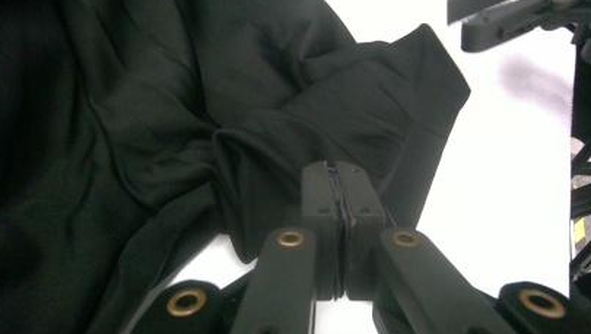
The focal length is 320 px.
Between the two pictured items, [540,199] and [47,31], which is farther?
[540,199]

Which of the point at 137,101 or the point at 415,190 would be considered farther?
the point at 415,190

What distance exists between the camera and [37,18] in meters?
0.110

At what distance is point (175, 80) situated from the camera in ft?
0.421

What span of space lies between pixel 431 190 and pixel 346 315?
0.290ft

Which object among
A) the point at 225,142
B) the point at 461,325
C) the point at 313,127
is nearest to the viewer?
the point at 461,325

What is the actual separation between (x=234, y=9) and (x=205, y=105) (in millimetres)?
79

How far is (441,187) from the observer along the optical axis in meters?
0.184

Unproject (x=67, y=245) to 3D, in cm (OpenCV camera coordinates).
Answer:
(-6.7, 2.3, 9.4)

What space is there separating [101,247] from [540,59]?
381 mm

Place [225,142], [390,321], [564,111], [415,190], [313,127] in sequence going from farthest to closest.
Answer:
[564,111], [415,190], [313,127], [225,142], [390,321]

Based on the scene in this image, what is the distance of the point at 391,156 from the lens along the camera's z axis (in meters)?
0.153

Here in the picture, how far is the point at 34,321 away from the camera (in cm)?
8.5

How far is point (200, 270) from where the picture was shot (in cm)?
12.3

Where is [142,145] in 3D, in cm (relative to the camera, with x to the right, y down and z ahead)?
(-5.3, -0.8, 11.1)

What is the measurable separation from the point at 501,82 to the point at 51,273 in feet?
1.027

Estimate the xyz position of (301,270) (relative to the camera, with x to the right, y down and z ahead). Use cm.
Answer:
(0.1, 2.0, 6.1)

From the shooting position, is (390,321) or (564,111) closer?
(390,321)

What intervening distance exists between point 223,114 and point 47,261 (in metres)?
0.082

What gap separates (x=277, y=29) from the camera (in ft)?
0.606

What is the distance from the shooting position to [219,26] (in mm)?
173

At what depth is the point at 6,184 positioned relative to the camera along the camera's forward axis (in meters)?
0.094

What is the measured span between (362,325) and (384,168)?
0.069 metres
